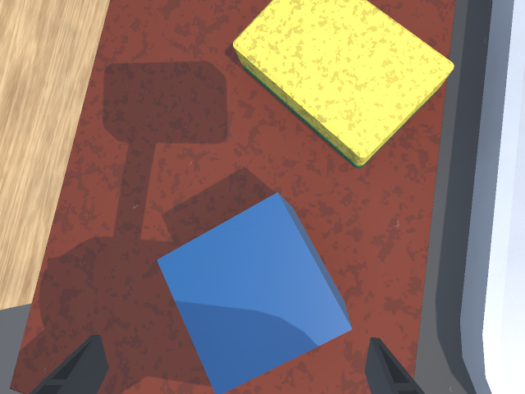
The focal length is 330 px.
For a straight-on approach to the sponge @ column 342, row 70, shift the end effector 1.8 in right and 3.5 in up.
Along the tool axis, pixel column 173, row 216 sits beyond the tool tip by 3.3 in.
From the fingertips, the distance to the block @ column 253, row 294 comes to 0.8 in.
The sponge @ column 342, row 70 has a depth from the camera of 6.1 in.
